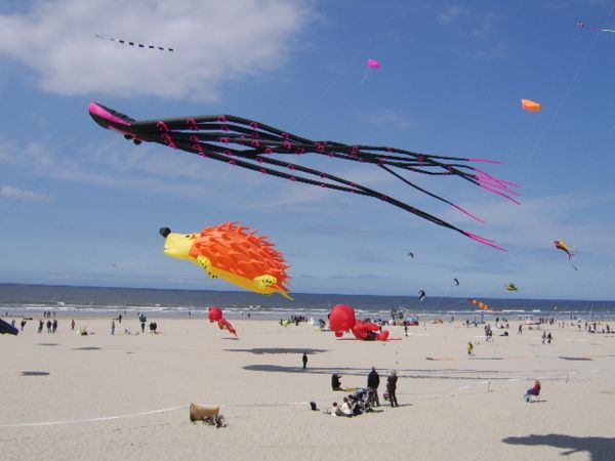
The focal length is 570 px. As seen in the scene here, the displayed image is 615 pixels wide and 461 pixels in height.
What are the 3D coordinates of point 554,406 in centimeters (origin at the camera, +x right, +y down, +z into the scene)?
(702, 500, 1619)

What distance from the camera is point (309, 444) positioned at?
11.8 m

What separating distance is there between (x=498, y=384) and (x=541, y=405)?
3887 mm

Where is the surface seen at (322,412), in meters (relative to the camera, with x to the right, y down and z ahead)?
(0.39, 4.76, 14.88)

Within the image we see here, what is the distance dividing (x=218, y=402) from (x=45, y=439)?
5.38 meters

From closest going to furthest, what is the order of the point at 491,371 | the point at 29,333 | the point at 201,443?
1. the point at 201,443
2. the point at 491,371
3. the point at 29,333

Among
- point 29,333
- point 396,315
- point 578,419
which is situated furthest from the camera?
point 396,315

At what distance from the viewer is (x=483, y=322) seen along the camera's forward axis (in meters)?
71.2

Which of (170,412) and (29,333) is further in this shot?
(29,333)

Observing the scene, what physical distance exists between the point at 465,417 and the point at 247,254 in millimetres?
8451

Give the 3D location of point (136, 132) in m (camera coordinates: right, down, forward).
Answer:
(-3.05, -1.75, 10.15)

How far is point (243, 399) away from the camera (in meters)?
16.7

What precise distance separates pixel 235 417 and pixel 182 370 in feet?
28.8

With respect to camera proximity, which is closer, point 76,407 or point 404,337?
point 76,407

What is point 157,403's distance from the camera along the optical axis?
51.9ft

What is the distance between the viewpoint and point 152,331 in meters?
42.4

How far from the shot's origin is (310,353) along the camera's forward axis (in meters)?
29.8

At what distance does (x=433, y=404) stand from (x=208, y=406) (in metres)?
6.53

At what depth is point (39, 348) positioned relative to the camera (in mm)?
28250

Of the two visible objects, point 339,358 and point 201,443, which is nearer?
point 201,443

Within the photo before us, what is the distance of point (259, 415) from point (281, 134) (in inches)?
324

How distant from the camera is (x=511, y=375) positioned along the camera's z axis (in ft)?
75.4

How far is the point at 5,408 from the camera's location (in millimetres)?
14461
